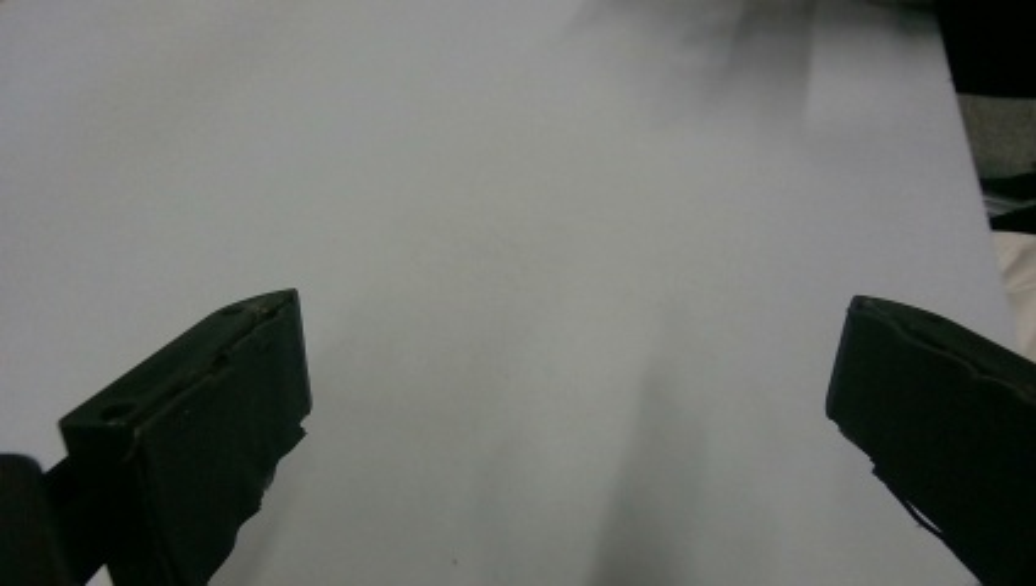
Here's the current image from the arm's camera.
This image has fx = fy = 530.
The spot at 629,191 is 0 mm above the work surface.
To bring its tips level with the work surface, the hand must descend 51 mm.
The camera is 147 mm above the work surface.
